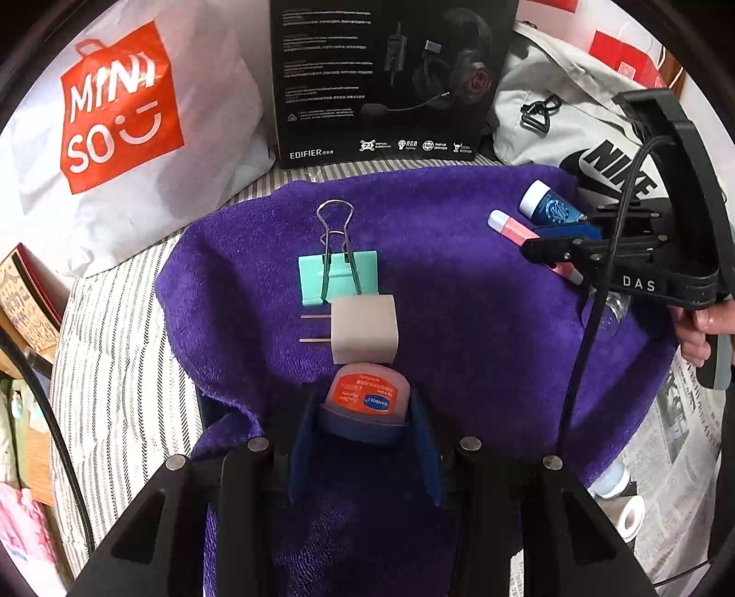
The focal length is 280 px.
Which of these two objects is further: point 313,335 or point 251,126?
point 251,126

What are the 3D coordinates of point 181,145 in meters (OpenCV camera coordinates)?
(-0.106, -0.100, 0.115)

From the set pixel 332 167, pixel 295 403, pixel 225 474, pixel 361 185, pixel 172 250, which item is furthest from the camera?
pixel 332 167

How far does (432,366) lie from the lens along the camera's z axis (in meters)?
0.136

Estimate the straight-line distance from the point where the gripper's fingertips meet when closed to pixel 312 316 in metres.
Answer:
0.047

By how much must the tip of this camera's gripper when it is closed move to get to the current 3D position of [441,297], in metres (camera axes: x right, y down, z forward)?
(0.045, -0.047, 0.027)

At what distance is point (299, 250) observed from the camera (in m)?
0.163

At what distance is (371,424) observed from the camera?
9.8 cm

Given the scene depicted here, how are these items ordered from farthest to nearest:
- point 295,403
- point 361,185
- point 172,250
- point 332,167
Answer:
point 332,167
point 361,185
point 172,250
point 295,403

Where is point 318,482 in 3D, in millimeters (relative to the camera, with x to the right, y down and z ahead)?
(-20, 70, 106)

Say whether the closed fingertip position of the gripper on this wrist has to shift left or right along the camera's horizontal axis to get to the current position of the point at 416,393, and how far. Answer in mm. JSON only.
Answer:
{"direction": "right", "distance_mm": 21}

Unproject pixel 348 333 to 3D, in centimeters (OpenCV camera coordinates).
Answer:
(-0.6, 0.6, 11.5)

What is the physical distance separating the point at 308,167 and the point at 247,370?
0.198 m

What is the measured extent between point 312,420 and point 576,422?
14.5 cm

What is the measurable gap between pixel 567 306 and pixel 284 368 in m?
0.186

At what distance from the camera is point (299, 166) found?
0.740 ft

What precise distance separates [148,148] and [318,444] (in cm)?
18.1

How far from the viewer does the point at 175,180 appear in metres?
0.135

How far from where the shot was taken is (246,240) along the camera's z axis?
0.149 meters

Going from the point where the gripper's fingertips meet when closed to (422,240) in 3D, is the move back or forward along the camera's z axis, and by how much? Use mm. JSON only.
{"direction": "forward", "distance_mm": 48}

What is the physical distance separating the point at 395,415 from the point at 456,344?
59mm

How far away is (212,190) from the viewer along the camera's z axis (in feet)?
0.564

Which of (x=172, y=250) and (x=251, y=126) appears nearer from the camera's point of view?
(x=172, y=250)

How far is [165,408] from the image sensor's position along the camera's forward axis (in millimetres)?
119

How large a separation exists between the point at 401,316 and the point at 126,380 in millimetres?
171

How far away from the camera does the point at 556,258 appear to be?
0.152 metres
